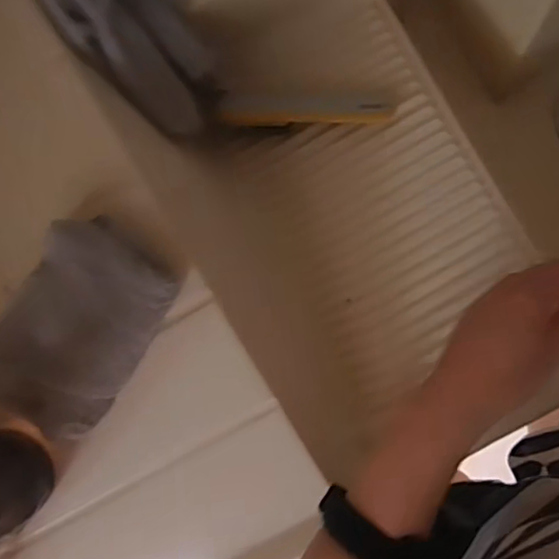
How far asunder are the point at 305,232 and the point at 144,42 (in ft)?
0.66

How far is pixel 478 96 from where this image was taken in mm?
692

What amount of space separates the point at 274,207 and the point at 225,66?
12.9 cm

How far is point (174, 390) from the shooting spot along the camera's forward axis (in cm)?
47.3

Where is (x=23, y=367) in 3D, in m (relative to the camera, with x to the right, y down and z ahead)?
(-0.190, 0.069, 0.470)

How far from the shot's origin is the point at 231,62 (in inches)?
21.53

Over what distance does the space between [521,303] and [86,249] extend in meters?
0.31

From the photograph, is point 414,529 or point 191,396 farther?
point 191,396

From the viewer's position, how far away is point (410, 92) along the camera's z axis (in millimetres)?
551

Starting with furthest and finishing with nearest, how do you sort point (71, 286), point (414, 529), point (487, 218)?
1. point (487, 218)
2. point (71, 286)
3. point (414, 529)

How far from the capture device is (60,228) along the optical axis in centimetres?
45.7

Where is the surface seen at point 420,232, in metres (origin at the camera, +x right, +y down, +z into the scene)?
(0.132, -0.042, 0.533)

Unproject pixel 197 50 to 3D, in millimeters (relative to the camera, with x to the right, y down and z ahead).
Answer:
(-67, -195, 537)

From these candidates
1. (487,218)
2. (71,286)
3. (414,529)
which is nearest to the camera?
(414,529)

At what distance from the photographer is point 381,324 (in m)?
0.53

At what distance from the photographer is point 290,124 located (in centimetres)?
56.6

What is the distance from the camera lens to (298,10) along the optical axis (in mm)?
542

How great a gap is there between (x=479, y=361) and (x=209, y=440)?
0.772 feet

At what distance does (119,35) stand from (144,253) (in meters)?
0.17

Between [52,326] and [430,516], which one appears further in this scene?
[52,326]

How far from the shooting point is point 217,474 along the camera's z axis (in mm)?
474

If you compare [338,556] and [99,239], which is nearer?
[338,556]

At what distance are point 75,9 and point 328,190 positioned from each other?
0.788 feet
